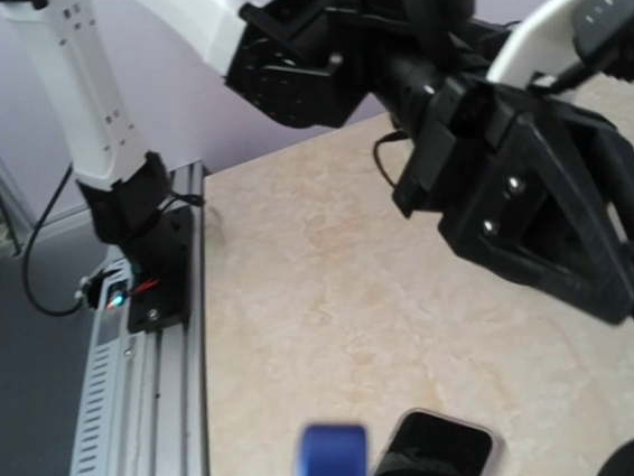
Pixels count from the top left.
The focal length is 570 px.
Quick one: the spot at pixel [389, 472] nearer the lens than the spot at pixel [268, 414]? Write 1 for yes and 0 for no. -> 1
Give me the depth of the spot at pixel [478, 420]. I need it in centimetres. -> 39.6 centimetres
So how far is the spot at pixel [229, 334] from the spot at pixel [363, 352]? I need it in centimetres. -> 14.0 centimetres
What distance separates the spot at pixel [363, 352] from the camera? I need it in centimetres. -> 47.6 centimetres
Which is closer to the camera if you compare the spot at pixel [512, 11] and the spot at pixel [229, 334]? -> the spot at pixel [229, 334]
Give an estimate of the distance between the spot at pixel [268, 414] and the spot at pixel [478, 420]. I need it in centimetres. -> 16.9 centimetres
Quick sanity check: the spot at pixel [586, 152] more than 40 centimetres out from the camera? Write 1 for yes and 0 for no. -> 0
